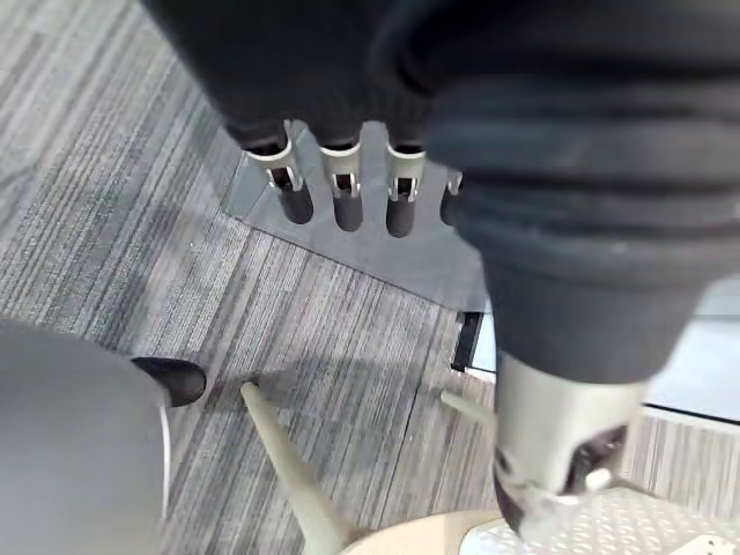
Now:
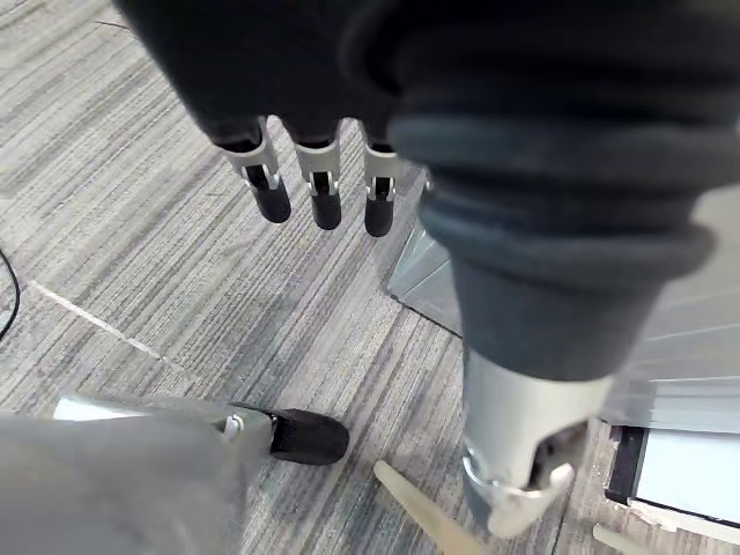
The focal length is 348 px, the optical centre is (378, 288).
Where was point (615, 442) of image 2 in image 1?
[460, 325]
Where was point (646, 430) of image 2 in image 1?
[481, 314]
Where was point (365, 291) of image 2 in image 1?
[202, 215]
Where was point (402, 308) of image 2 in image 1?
[251, 230]
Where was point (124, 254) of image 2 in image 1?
out of view
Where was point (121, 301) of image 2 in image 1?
out of view
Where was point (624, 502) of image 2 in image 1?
[464, 371]
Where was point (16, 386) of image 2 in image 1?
out of view
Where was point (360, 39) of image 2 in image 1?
on the gripper
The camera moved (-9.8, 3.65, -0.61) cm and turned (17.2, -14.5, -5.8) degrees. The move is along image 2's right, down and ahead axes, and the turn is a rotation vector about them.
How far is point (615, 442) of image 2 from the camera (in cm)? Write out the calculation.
Match in image 1: (460, 325)
Lens distortion: small
Without the rotation = (460, 325) rotated by (-17.2, 14.5, 5.8) degrees = (563, 464)
Shift in x = 563 − 615 = -52 px
Pixels from centre = 563 − 378 = 185 px
Depth = (focal length × move right − pixels from centre × move ahead) / shift = (348 × (-9.8) − 185 × (-0.61)) / (-52) = (-3410.4 − (-112.85)) / (-52) = -3297.55 / (-52) = 63.4 cm
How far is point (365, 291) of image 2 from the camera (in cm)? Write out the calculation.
Match in image 1: (202, 215)
Lens distortion: small
Without the rotation = (202, 215) rotated by (-17.2, 14.5, 5.8) degrees = (307, 311)
Shift in x = 307 − 365 = -58 px
Pixels from centre = 307 − 378 = -71 px
Depth = (focal length × move right − pixels from centre × move ahead) / shift = (348 × (-9.8) − (-71) × (-0.61)) / (-58) = (-3410.4 − 43.31) / (-58) = -3453.71 / (-58) = 59.5 cm
